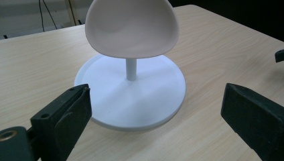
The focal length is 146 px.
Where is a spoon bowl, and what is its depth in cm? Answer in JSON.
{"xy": [132, 28], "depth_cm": 14.2}
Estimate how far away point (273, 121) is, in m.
0.060
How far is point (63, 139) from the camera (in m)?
0.064
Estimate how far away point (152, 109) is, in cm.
22.8
